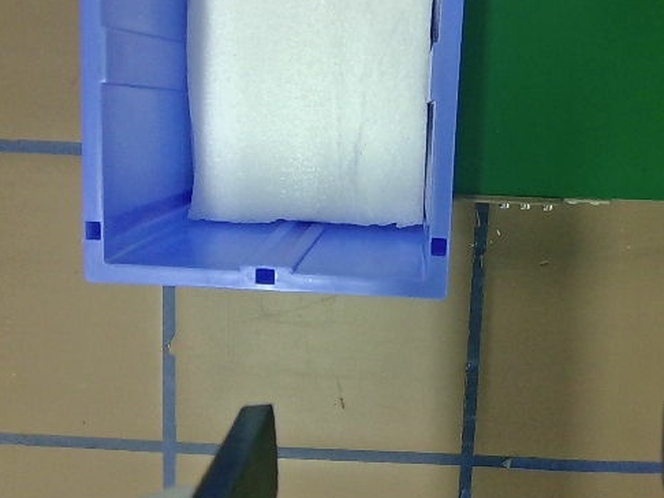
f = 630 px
what in-plane offset gets the end effector aligned with the green conveyor belt in the wrist cam view
Reply in plain English.

For the TCP to aim directly at the green conveyor belt, the required in-plane correction is 115mm right and 98mm up.

how much further does the gripper need to advance to be level with the green conveyor belt
Reply in plain English.

Measured along the approach axis, the fingertips are short of the green conveyor belt by 255mm.

